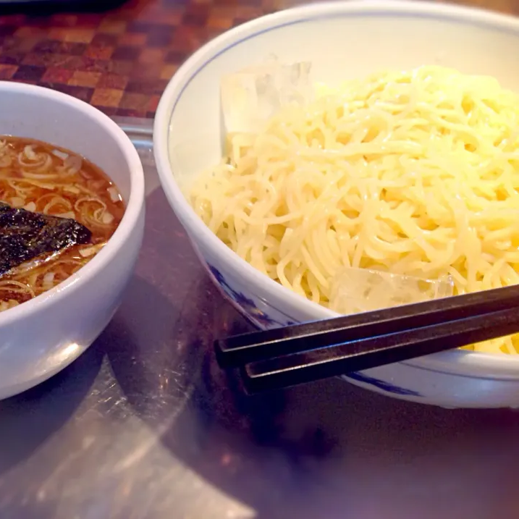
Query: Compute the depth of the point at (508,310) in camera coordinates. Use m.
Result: 0.254
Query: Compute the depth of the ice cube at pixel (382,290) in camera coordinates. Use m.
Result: 0.287
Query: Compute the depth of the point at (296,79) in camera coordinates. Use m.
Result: 0.376
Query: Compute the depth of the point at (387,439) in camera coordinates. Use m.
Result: 0.308
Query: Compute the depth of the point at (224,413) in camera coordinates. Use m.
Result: 0.316
